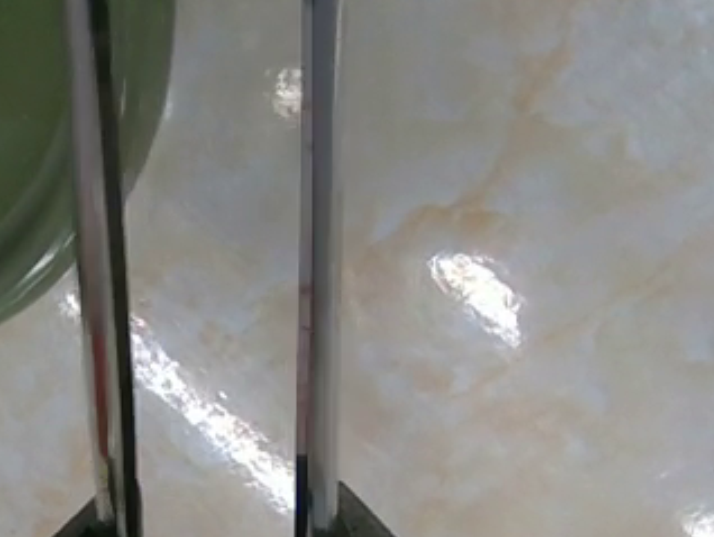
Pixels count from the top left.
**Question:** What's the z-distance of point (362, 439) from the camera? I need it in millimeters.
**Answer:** Around 208 mm.

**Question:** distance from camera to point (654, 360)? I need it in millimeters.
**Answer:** I'd say 192 mm.

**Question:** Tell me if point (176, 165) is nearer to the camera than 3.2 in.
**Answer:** No

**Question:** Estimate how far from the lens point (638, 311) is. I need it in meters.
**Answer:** Around 0.188 m.

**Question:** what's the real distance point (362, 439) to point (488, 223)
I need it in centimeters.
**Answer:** It comes to 6.0 cm.

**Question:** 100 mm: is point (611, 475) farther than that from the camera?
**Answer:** Yes

